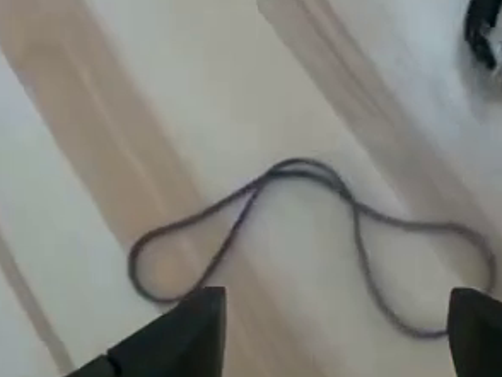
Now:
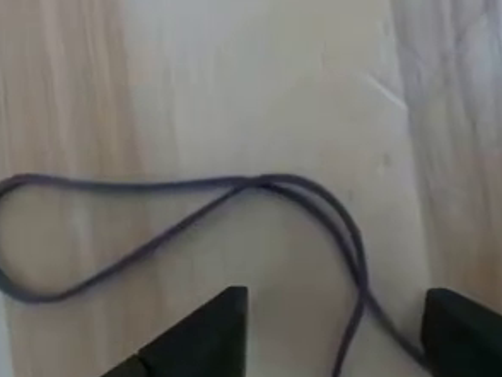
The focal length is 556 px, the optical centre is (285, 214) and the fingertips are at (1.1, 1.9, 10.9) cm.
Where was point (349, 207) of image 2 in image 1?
[322, 160]
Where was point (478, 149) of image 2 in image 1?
[379, 106]
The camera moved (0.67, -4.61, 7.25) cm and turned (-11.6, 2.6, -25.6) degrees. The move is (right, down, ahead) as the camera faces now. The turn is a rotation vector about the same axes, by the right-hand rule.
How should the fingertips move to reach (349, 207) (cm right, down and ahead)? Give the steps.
In image 1: (322, 160)
Lens distortion: small
Without the rotation = (322, 160) rotated by (11.6, -2.6, 25.6) degrees = (344, 63)
Parallax in y = 63 - 207 = -144 px
Pixels from centre = 63 - 214 = -151 px
Depth = (focal length * move down - pixels from centre * move ahead) / parallax = (556 * (-4.61) - (-151) * 7.25) / (-144) = (-2563.16 - (-1094.75)) / (-144) = -1468.41 / (-144) = 10.2 cm
Right of the camera = (x - centre x) * depth / focal length = (349 - 285) * 10.2 / 556 = 1.2 cm
Down from the camera = (y - centre y) * depth / focal length = (207 - 214) * 10.2 / 556 = -0.1 cm
From the fingertips = (right, down, depth) - fingertips = (1.2, -0.1, 10.2) - (1.1, 1.9, 10.9) = (0.1, -2.0, -0.7) cm
Would closing now pinch that exact spot? no
